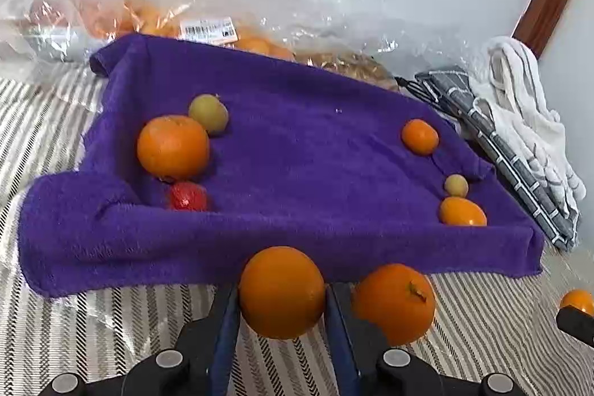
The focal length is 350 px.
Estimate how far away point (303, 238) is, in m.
0.15
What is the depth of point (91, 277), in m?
0.13
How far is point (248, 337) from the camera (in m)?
0.14
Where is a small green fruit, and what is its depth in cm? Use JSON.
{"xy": [456, 185], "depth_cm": 28.6}
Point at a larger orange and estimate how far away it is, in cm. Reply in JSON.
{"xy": [394, 303], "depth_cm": 14.5}
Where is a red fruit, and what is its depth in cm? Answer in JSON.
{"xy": [186, 197], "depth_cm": 16.0}
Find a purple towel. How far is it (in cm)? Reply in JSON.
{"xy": [316, 172], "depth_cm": 24.7}
